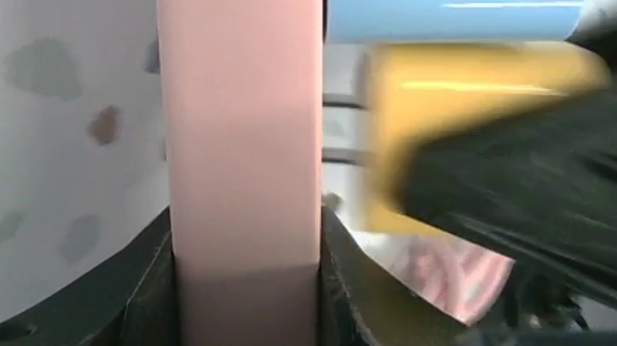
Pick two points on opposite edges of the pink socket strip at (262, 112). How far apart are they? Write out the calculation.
Actual size ≈ 2.5 cm
Edge pixels: (167, 112), (320, 112)
Apparent size = 320 - 167 = 153 px
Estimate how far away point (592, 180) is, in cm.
10.4
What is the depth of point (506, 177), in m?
0.105
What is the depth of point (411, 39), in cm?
10.3
